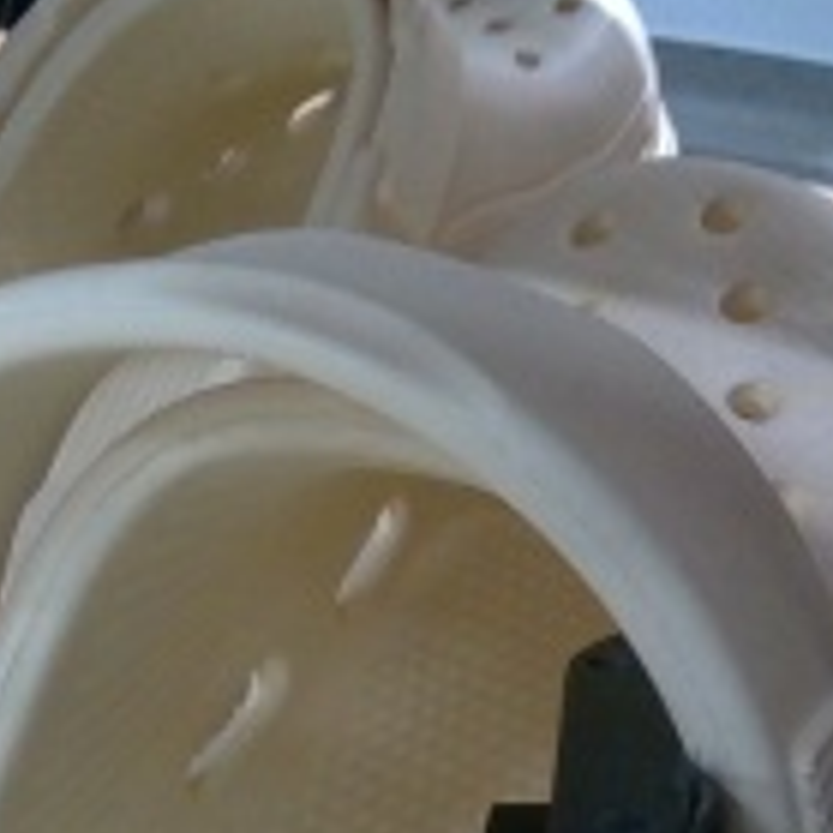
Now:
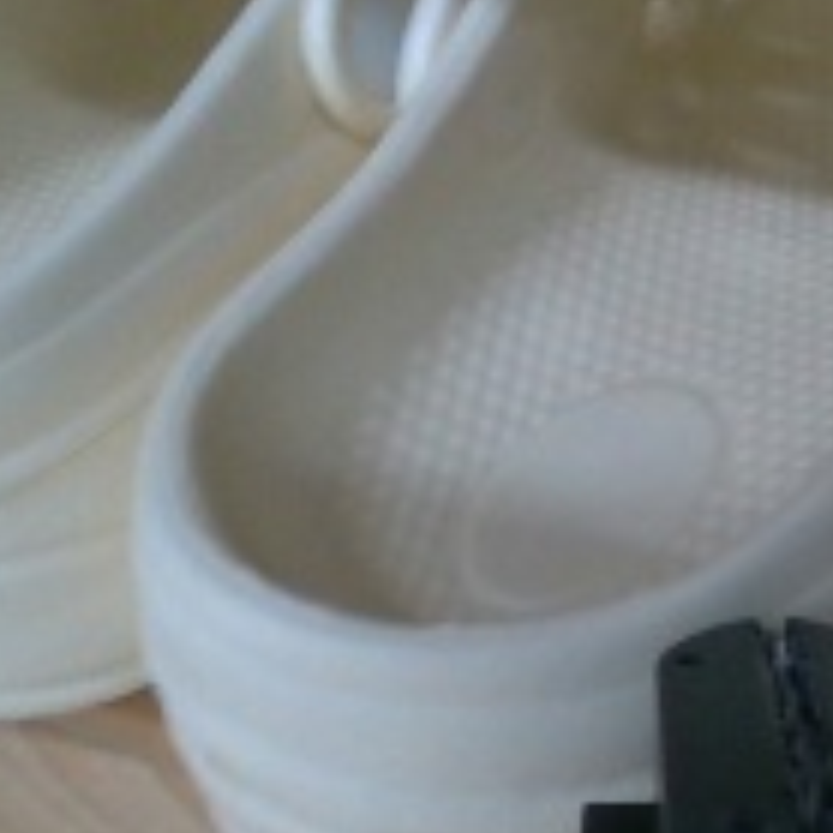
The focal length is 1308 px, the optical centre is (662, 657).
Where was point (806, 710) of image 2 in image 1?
on the gripper
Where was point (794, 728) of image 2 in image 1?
on the gripper
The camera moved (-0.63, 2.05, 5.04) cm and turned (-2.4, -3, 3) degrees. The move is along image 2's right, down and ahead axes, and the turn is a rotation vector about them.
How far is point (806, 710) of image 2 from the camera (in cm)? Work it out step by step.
Match in image 1: it moves with the camera, so can't triangulate
Depth: about 9.2 cm
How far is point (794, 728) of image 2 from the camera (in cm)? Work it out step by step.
Match in image 1: it moves with the camera, so can't triangulate
Depth: about 9.0 cm
